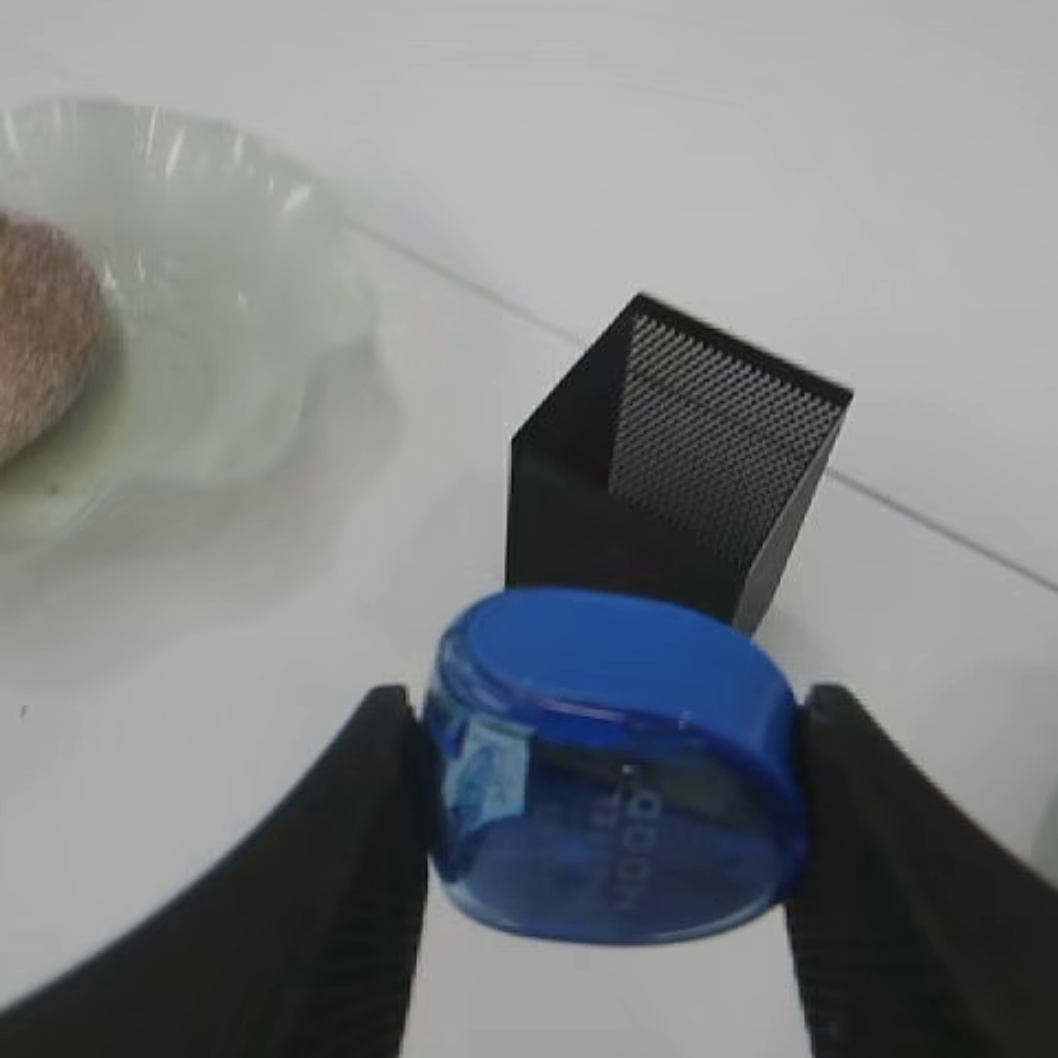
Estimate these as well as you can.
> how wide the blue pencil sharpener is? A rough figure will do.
3 centimetres
